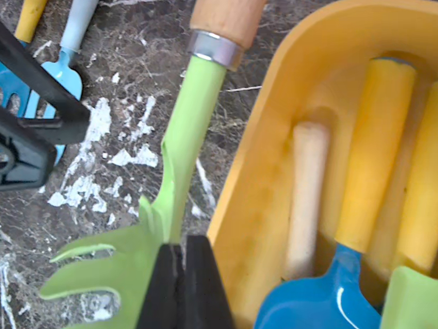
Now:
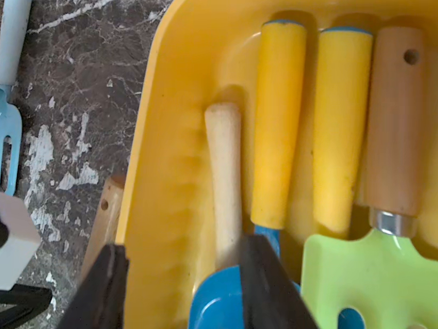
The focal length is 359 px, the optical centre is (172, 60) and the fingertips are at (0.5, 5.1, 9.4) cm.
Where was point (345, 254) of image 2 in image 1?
[429, 290]
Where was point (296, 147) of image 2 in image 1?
[389, 181]
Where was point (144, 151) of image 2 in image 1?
[250, 153]
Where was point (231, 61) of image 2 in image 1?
[327, 84]
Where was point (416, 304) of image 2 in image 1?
out of view
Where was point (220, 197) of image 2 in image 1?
[300, 209]
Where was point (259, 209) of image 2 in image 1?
[345, 230]
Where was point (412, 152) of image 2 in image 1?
out of view
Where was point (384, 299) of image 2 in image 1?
out of view
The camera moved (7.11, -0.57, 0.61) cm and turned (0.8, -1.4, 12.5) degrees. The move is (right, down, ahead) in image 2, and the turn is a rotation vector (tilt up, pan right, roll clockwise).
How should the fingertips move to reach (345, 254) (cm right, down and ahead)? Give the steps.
In image 1: (429, 290)
Lens distortion: small
Corrected for the turn = (429, 290) rotated by (-0.8, 1.4, -12.5) degrees = (490, 238)
Disparity in x = 490 - 345 = 145 px
Pixels from centre = 490 - 172 = 318 px
Depth = (focal length · move right - pixels from centre · move ahead) / disparity = (359 · 7.11 - 318 · 0.61) / 145 = (2552.49 - 193.98) / 145 = 2358.51 / 145 = 16.3 cm
Right of the camera ≈ 7.9 cm
Down from the camera ≈ 8.2 cm
From the fingertips = (right, down, depth) - fingertips = (7.9, 8.2, 16.3) - (0.5, 5.1, 9.4) = (7.4, 3.1, 6.9) cm
Between the fingers? no
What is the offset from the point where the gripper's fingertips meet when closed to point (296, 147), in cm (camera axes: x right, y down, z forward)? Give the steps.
In image 1: (389, 181)
Lens distortion: small
Corrected for the turn = (389, 181) rotated by (-0.8, 1.4, -12.5) degrees = (424, 137)
Disparity in x = 424 - 296 = 128 px
Pixels from centre = 424 - 172 = 252 px
Depth = (focal length · move right - pixels from centre · move ahead) / disparity = (359 · 7.11 - 252 · 0.61) / 128 = (2552.49 - 153.72) / 128 = 2398.77 / 128 = 18.7 cm
Right of the camera ≈ 6.5 cm
Down from the camera ≈ 4.3 cm
From the fingertips = (right, down, depth) - fingertips = (6.5, 4.3, 18.7) - (0.5, 5.1, 9.4) = (6.0, -0.8, 9.3) cm
Between the fingers? no
